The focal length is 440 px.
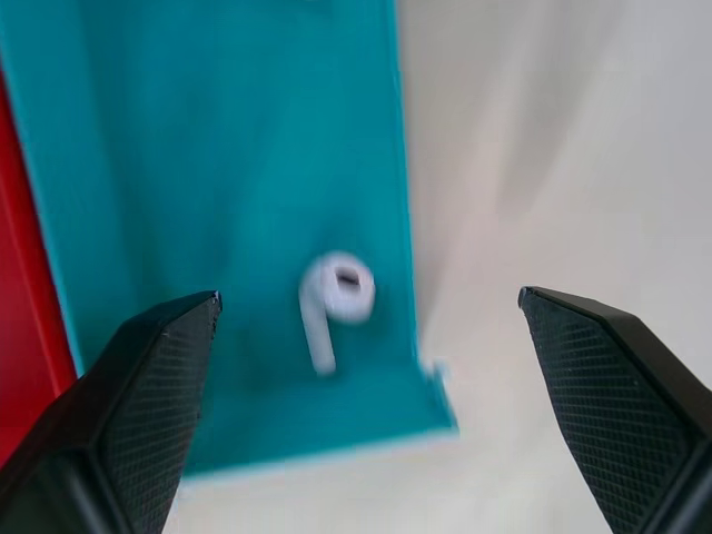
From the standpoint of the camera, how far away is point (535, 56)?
0.127 m

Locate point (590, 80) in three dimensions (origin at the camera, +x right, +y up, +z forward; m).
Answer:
(0.074, 0.056, 0.131)

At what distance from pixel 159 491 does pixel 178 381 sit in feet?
0.057

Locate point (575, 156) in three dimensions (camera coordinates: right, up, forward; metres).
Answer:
(0.071, 0.034, 0.135)

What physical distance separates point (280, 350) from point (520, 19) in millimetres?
118

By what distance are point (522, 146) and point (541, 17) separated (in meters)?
0.036

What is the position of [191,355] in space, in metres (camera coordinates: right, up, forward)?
(-0.030, -0.017, 0.083)

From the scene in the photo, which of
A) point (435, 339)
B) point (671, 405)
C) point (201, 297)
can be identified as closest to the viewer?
point (671, 405)

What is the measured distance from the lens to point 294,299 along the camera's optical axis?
5.09 inches

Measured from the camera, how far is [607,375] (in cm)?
7.0

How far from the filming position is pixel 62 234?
10.0cm

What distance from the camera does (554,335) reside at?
3.46 inches

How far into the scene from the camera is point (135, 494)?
6.1 centimetres

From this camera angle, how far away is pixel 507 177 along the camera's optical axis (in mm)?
133

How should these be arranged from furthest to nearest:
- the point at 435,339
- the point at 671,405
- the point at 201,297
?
the point at 435,339
the point at 201,297
the point at 671,405

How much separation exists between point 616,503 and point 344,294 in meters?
0.076

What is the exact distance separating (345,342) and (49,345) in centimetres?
7.6

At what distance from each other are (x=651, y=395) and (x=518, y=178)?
8.6cm

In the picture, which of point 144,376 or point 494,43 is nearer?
point 144,376

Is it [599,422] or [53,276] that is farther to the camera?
[53,276]

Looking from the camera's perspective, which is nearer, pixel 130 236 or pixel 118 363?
pixel 118 363

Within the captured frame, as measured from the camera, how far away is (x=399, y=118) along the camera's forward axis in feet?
0.407

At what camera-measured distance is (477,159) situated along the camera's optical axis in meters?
0.130
